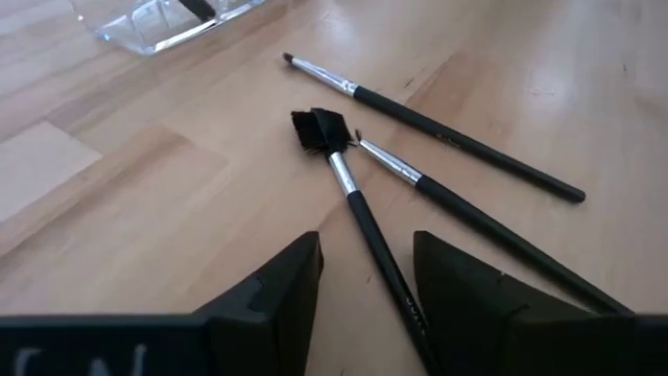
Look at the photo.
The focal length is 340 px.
[request] If the thin brush at (470, 213) were pulled directly toward the fan-tipped brush at (350, 193), would it move to the right or left in the image?
[reply] left
[request] If the gripper is at the image centre, which way, right or left, must it move in the image to get away from the long brush at (438, 125)?
[reply] left
[request] In a top-to-bottom list of what's in the photo, would the fan-tipped brush at (350, 193) be placed ahead of the long brush at (438, 125)?
[reply] no
[request] To retreat from the long brush at (438, 125), should a gripper at the image's centre head left or right in the picture?
[reply] left
